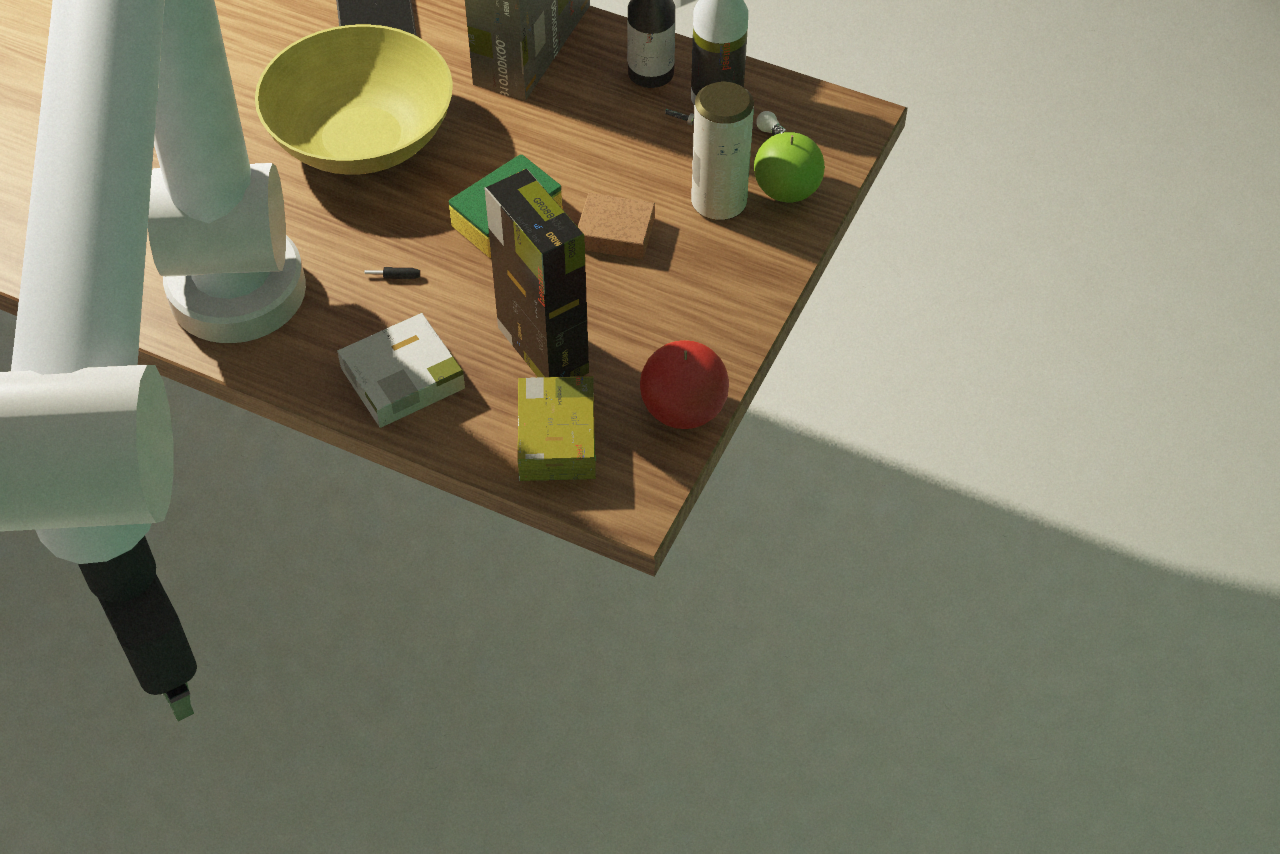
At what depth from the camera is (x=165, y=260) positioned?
153.0cm

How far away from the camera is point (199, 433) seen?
8.238 ft

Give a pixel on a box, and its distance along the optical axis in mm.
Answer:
(538, 276), 1457 mm

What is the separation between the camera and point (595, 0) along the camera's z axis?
10.039ft

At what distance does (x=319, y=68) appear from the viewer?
5.821ft

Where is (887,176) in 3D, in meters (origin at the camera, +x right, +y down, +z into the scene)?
(0.390, -0.394, 2.812)

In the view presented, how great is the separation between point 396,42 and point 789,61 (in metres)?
1.316

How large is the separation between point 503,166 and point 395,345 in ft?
0.748

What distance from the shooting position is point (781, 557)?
2.390 metres

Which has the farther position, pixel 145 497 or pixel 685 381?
pixel 685 381

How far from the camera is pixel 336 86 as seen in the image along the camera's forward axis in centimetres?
178.3

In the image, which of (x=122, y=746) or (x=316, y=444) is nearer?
(x=122, y=746)

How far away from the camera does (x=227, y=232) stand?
4.984 feet

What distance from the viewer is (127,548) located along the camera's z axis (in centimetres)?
109.0

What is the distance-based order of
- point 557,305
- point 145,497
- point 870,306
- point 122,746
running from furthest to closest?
1. point 870,306
2. point 122,746
3. point 557,305
4. point 145,497

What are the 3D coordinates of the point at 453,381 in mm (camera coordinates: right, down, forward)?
(-163, -40, 1558)

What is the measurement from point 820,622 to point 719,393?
88.4 cm

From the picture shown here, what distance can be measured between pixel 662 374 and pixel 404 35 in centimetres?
49.7
